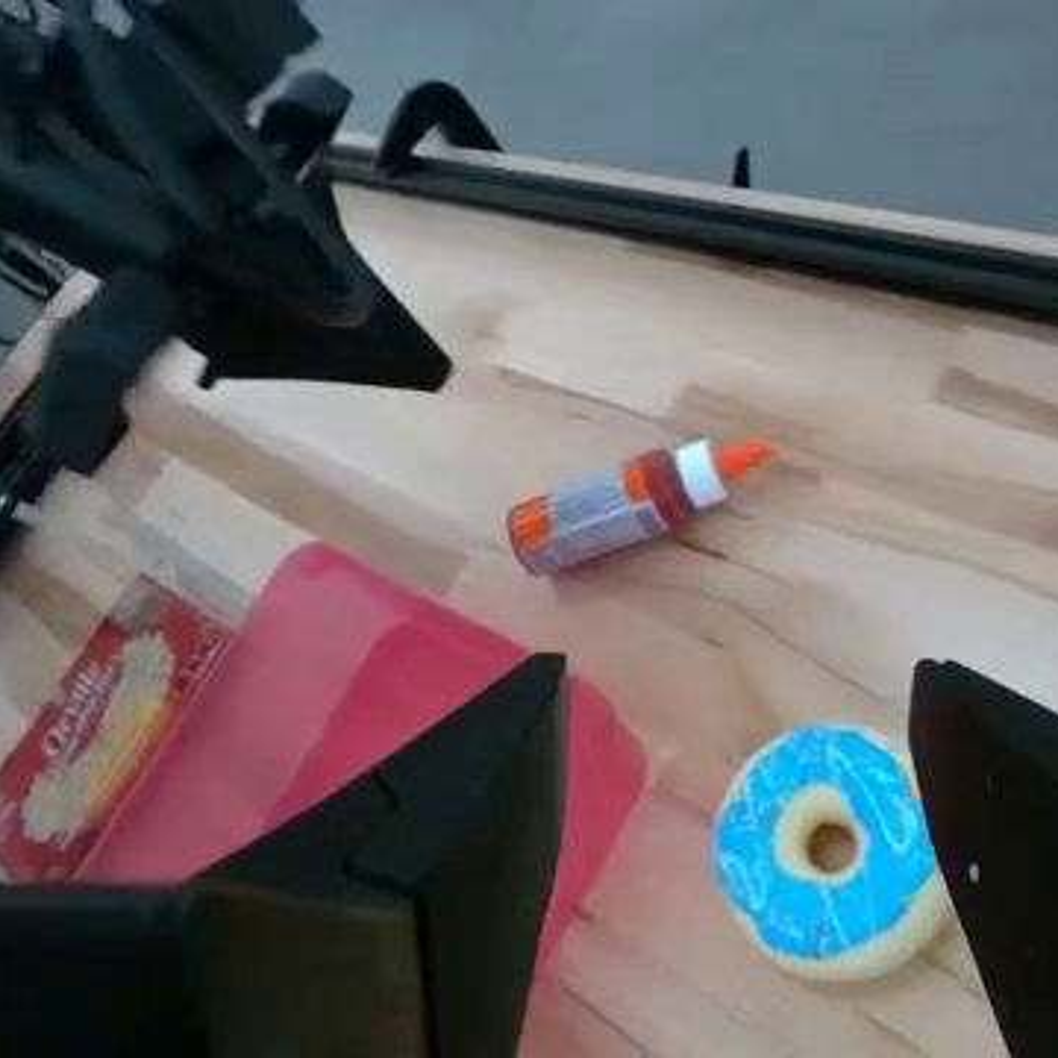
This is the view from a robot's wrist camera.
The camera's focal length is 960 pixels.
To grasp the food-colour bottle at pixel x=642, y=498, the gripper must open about 0.034 m.
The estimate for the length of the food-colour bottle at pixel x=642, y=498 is 0.122 m.
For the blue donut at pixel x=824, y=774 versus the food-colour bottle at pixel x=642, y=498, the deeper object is the food-colour bottle.
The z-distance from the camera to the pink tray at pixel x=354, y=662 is 0.464 m.
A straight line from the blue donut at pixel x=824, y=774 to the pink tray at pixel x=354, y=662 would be 0.248 m long.
